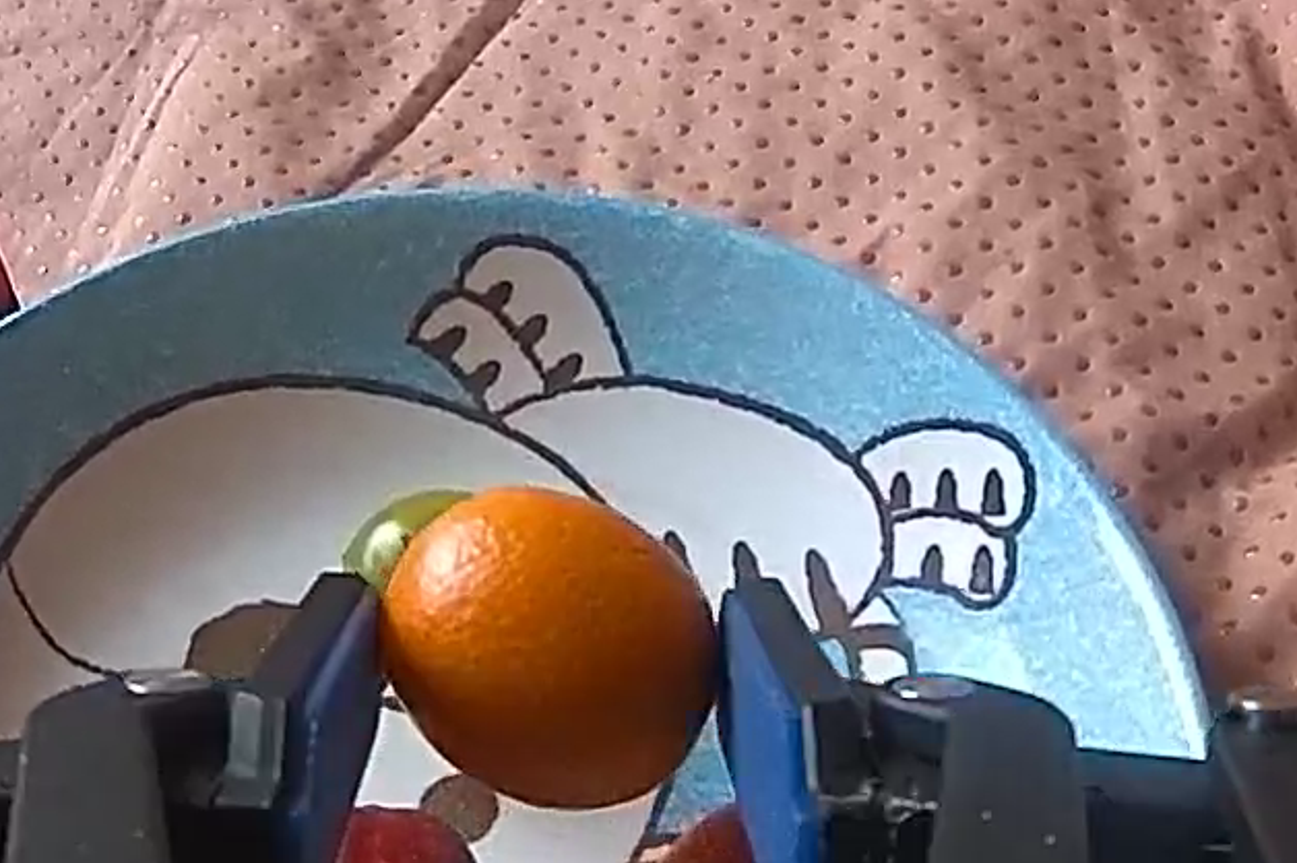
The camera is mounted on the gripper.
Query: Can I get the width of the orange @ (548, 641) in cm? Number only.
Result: 3.1
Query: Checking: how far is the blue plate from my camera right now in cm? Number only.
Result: 23.6
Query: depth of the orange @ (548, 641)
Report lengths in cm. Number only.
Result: 12.9
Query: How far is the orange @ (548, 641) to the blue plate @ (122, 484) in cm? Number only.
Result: 12.7
